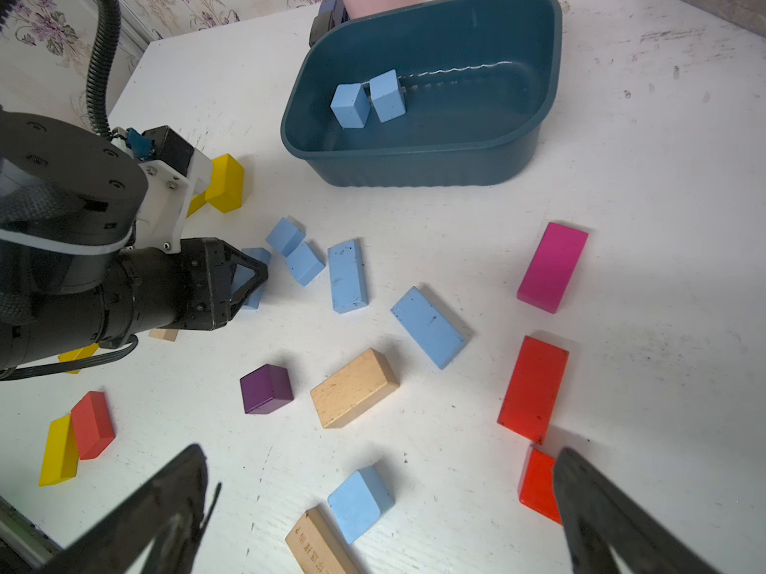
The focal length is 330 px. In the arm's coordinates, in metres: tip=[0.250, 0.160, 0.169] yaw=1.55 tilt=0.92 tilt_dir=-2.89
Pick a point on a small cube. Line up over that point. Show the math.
Small cube: pixel (361, 499)
Spot straight below the gripper: (457, 447)
Error right in the image ≈ -0.062 m
Error up in the image ≈ -0.030 m
Image right, in the arm's axes = (cos(yaw), sin(yaw)) = (cos(1.55), sin(1.55)) = (0.021, 1.000)
Image up, in the arm's axes = (-sin(yaw), cos(yaw)) = (-1.000, 0.021)
Move = error right * image right + error up * image up = -0.062 * (0.021, 1.000) + (-0.030) * (-1.000, 0.021) = (0.029, -0.063) m
New position = tip + move = (0.250, 0.160) + (0.029, -0.063) = (0.279, 0.097) m
Length of the move = sqrt(0.029^2 + (-0.063)^2) = 0.069 m
Lined up already (within 0.02 m)? 0.069 >= 0.02, so no
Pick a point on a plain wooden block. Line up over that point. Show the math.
Plain wooden block: pixel (364, 381)
Spot straight below the gripper: (457, 447)
Error right in the image ≈ -0.060 m
Error up in the image ≈ 0.041 m
Image right, in the arm's axes = (cos(yaw), sin(yaw)) = (cos(1.55), sin(1.55)) = (0.021, 1.000)
Image up, in the arm's axes = (-sin(yaw), cos(yaw)) = (-1.000, 0.021)
Move = error right * image right + error up * image up = -0.060 * (0.021, 1.000) + 0.041 * (-1.000, 0.021) = (-0.042, -0.059) m
New position = tip + move = (0.250, 0.160) + (-0.042, -0.059) = (0.208, 0.101) m
Length of the move = sqrt((-0.042)^2 + (-0.059)^2) = 0.072 m
Lined up already (within 0.02 m)? 0.072 >= 0.02, so no
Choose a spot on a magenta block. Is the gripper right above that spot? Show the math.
Magenta block: pixel (563, 241)
Spot straight below the gripper: (457, 447)
Error right in the image ≈ 0.092 m
Error up in the image ≈ 0.133 m
Image right, in the arm's axes = (cos(yaw), sin(yaw)) = (cos(1.55), sin(1.55)) = (0.021, 1.000)
Image up, in the arm's axes = (-sin(yaw), cos(yaw)) = (-1.000, 0.021)
Move = error right * image right + error up * image up = 0.092 * (0.021, 1.000) + 0.133 * (-1.000, 0.021) = (-0.131, 0.095) m
New position = tip + move = (0.250, 0.160) + (-0.131, 0.095) = (0.119, 0.255) m
Length of the move = sqrt((-0.131)^2 + 0.095^2) = 0.162 m
Lined up (within 0.02 m)? 0.162 >= 0.02, so no
